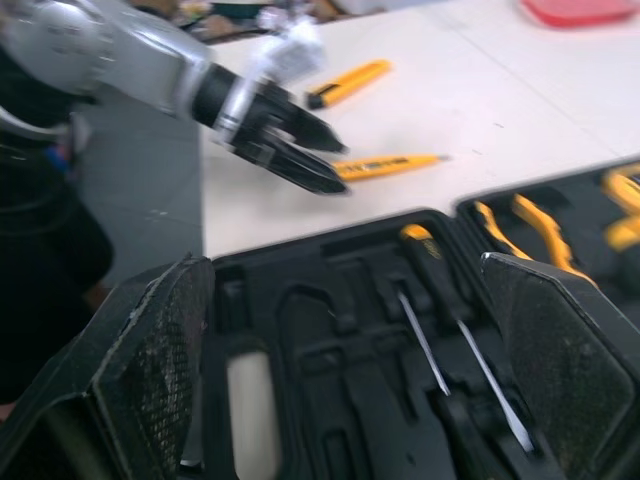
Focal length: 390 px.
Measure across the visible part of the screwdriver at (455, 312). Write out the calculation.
Actual size ~ 15.9 cm
Opposite edges: (410, 225), (528, 451)
Size in the image = sqrt((528 - 410)**2 + (451 - 225)**2) = 255 px
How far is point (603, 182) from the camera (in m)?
0.306
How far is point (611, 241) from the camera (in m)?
0.268
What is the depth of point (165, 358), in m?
0.066
